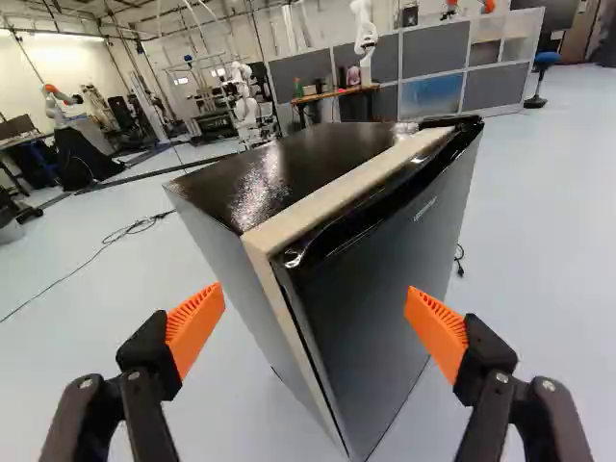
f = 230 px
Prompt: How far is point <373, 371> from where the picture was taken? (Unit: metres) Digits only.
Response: 0.42

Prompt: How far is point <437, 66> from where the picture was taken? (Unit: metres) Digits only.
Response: 2.95

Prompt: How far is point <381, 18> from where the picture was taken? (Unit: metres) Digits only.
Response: 6.05

